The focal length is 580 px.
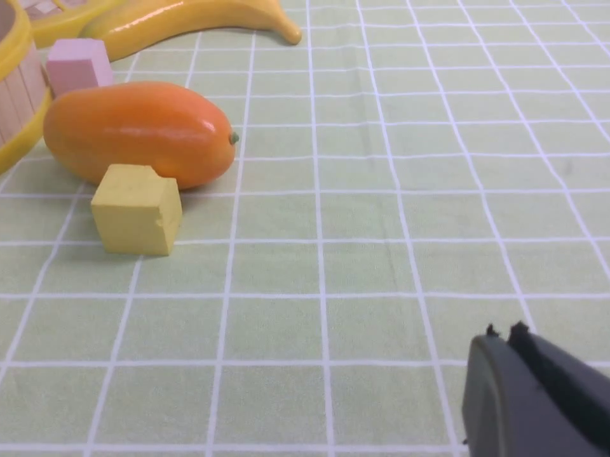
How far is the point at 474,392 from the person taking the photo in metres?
0.10

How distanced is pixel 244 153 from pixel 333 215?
0.08 meters

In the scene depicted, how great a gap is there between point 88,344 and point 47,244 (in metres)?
0.08

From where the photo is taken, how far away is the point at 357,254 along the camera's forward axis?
1.027 feet

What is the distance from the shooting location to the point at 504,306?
288 mm

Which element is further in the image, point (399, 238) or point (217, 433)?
point (399, 238)

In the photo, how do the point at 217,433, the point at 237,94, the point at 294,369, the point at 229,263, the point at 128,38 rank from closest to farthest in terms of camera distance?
1. the point at 217,433
2. the point at 294,369
3. the point at 229,263
4. the point at 237,94
5. the point at 128,38

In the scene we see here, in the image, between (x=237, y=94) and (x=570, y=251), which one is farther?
(x=237, y=94)

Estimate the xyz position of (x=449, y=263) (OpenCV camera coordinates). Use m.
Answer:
(0.076, 0.019, 0.309)

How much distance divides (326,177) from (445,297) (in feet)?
0.37

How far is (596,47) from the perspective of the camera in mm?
481

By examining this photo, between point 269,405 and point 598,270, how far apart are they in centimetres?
18.5

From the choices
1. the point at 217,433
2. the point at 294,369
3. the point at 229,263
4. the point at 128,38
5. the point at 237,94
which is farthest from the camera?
the point at 128,38

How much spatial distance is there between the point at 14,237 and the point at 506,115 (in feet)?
1.08

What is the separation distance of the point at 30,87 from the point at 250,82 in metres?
0.16

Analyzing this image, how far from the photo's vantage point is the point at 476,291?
29.5 centimetres

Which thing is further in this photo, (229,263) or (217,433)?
(229,263)

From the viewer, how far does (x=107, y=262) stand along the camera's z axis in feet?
1.01

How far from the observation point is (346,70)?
46.0 centimetres

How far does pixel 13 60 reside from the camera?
349mm

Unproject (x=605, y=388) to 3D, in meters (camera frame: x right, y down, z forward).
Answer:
(0.046, 0.025, 0.090)

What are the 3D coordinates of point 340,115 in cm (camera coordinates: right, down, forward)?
(2.5, -8.0, 41.3)

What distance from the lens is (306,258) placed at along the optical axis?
31.0cm
